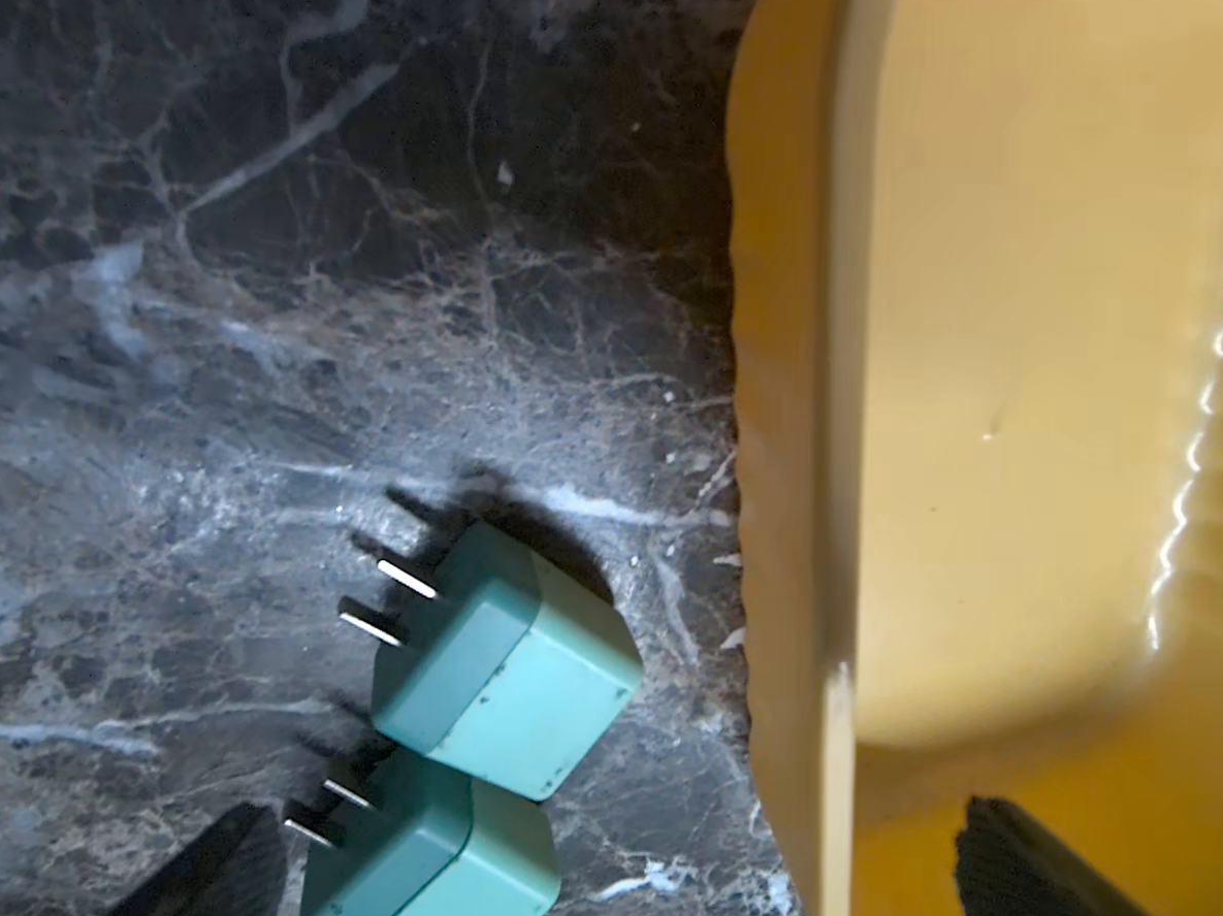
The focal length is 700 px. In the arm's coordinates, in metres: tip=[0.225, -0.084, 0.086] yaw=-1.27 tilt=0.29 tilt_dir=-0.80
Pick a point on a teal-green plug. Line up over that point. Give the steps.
Teal-green plug: at (506, 673)
Where the gripper would land: (549, 627)
Gap right in the picture ≈ -0.010 m
Gap up in the picture ≈ -0.007 m
Picture right, in the arm's axes = (cos(yaw), sin(yaw)) = (cos(-1.27), sin(-1.27)) = (0.296, -0.955)
Picture up, in the arm's axes = (-sin(yaw), cos(yaw)) = (0.955, 0.296)
Move = gap right × picture right + gap up × picture up = -0.010 × (0.296, -0.955) + (-0.007) × (0.955, 0.296) = (-0.010, 0.007) m
Goal = tip + move = (0.225, -0.084) + (-0.010, 0.007) = (0.215, -0.077) m
Length of the move = √((-0.010)² + 0.007²) = 0.012 m
Already lined up (within 0.02 m)? 0.012 < 0.02, so yes
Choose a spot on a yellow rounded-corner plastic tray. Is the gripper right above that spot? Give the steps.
Yellow rounded-corner plastic tray: at (1173, 113)
Where the gripper would land: (549, 627)
Gap right in the picture ≈ 0.151 m
Gap up in the picture ≈ 0.093 m
Picture right, in the arm's axes = (cos(yaw), sin(yaw)) = (cos(-1.27), sin(-1.27)) = (0.296, -0.955)
Picture up, in the arm's axes = (-sin(yaw), cos(yaw)) = (0.955, 0.296)
Move = gap right × picture right + gap up × picture up = 0.151 × (0.296, -0.955) + 0.093 × (0.955, 0.296) = (0.134, -0.117) m
Goal = tip + move = (0.225, -0.084) + (0.134, -0.117) = (0.359, -0.201) m
Length of the move = √(0.134² + (-0.117)²) = 0.178 m
Lined up (within 0.02 m)? 0.178 ≥ 0.02, so no
